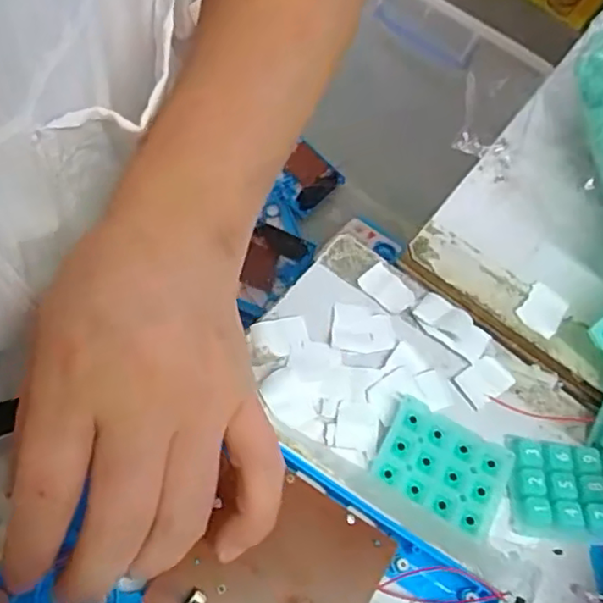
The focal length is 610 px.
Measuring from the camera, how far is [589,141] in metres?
0.383

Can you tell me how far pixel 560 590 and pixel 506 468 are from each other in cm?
5.8

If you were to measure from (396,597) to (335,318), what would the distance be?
14.0cm

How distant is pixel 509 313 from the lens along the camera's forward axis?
337 mm

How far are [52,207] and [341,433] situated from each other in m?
0.169

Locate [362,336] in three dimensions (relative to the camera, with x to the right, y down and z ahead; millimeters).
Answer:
(31, 19, 326)

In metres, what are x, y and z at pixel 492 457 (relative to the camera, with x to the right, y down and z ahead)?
(0.091, 0.077, 0.305)

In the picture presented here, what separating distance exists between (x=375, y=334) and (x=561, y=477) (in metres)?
0.110

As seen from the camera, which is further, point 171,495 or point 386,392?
point 386,392

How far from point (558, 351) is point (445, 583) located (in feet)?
0.470

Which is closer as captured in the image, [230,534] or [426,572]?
[230,534]

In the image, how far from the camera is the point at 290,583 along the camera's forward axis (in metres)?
0.228

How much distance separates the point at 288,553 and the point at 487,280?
0.621 ft

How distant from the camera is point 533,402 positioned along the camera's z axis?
331mm

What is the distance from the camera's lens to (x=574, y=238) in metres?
0.374

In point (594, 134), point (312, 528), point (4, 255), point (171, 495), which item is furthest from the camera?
point (594, 134)

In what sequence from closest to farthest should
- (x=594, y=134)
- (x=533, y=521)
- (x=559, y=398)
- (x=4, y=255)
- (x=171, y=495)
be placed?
1. (x=171, y=495)
2. (x=4, y=255)
3. (x=533, y=521)
4. (x=559, y=398)
5. (x=594, y=134)

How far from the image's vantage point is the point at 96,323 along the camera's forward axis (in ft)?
0.602

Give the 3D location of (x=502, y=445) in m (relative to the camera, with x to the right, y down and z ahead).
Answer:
(0.097, 0.072, 0.310)

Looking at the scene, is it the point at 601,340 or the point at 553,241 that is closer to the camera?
the point at 601,340

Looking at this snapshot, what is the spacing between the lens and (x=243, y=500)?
196 millimetres

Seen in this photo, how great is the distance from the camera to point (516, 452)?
12.16 inches

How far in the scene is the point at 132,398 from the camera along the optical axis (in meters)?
0.178
